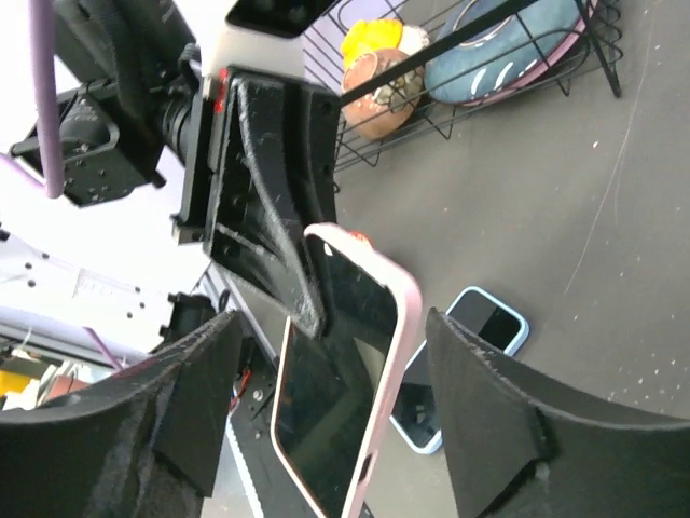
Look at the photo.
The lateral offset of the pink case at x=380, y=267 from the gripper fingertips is two centimetres right.
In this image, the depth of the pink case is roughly sixteen centimetres.
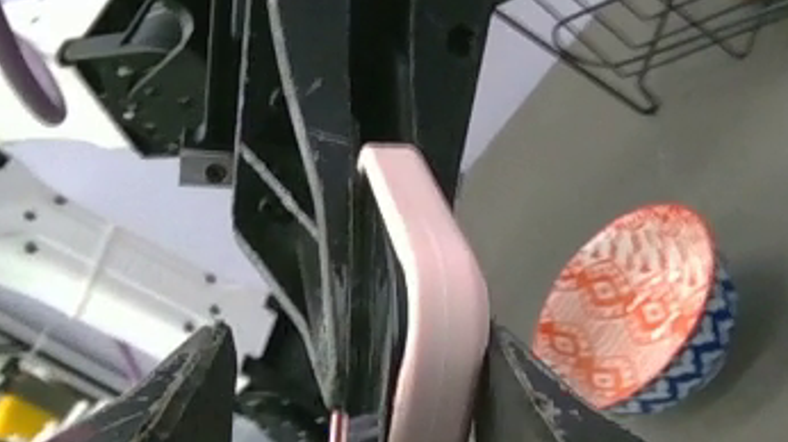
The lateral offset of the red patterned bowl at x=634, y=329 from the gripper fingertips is fifteen centimetres right.
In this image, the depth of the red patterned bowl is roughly forty-nine centimetres.
